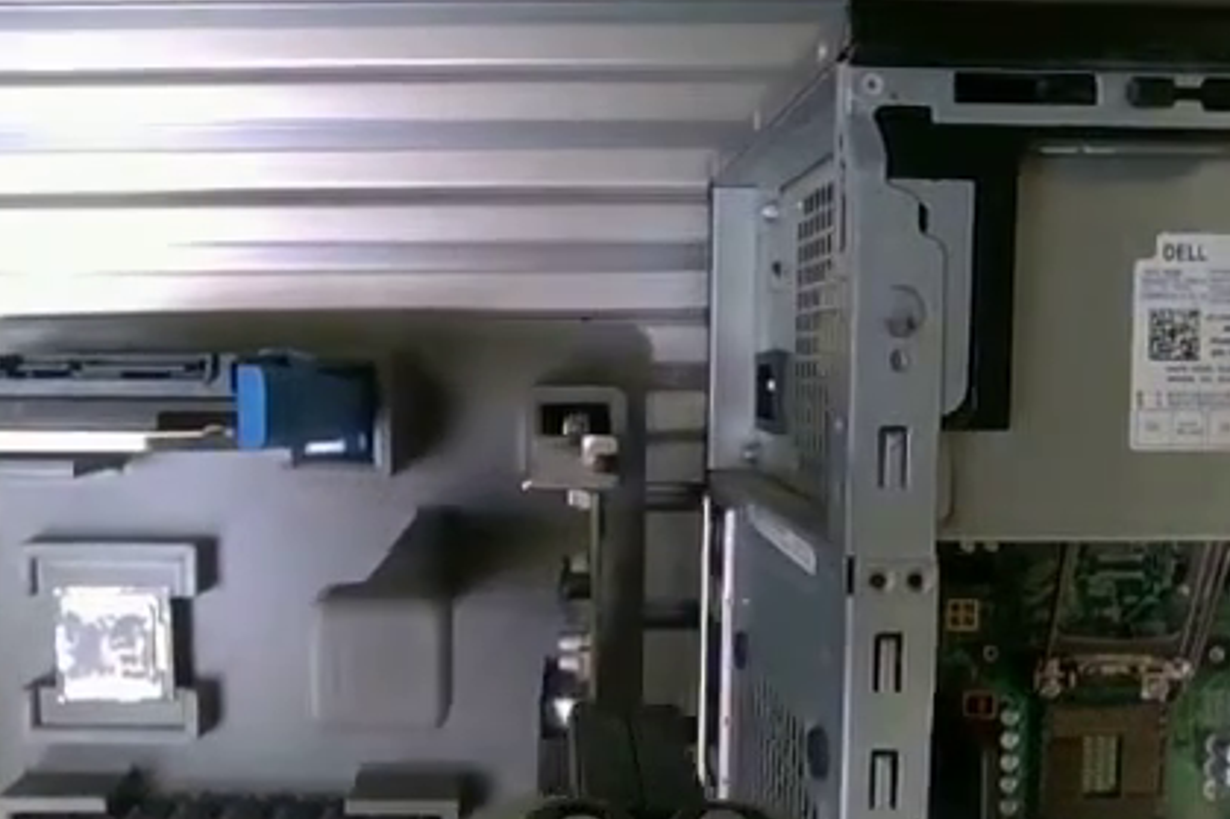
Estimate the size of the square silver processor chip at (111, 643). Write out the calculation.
Real size ~ 3.6 cm
Endpoints: (55, 645), (170, 642)
Size in the image = sqrt((170 - 55)**2 + (645 - 642)**2) = 115 px
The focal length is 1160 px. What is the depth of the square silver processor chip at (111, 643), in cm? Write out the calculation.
Depth = focal length * real size / size in the image = 1160 * 3.6 / 115 = 36.3 cm
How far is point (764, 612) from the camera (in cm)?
28.4
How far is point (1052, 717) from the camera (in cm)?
37.5
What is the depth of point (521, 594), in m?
0.376
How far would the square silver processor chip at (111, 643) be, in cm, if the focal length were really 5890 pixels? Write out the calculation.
Depth = focal length * real size / size in the image = 5890 * 3.6 / 115 = 184.4 cm
